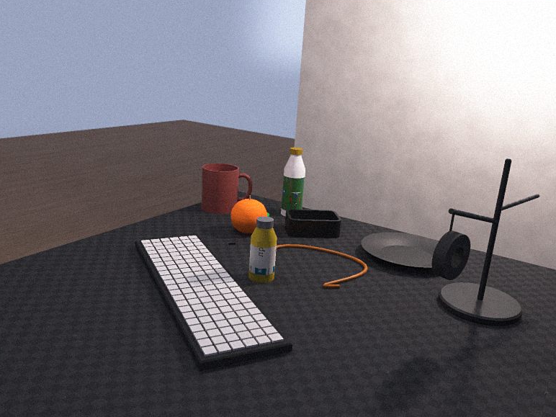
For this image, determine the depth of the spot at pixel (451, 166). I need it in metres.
1.44
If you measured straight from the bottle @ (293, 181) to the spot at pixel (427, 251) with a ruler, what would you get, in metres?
0.36
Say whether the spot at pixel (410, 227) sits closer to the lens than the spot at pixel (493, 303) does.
No
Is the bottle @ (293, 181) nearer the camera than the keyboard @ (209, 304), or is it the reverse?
keyboard
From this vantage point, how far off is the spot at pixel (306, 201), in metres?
1.72
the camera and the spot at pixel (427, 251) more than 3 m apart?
No
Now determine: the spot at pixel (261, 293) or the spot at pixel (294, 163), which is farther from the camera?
spot at pixel (294, 163)
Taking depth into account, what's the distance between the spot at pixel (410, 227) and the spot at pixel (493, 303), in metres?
0.70
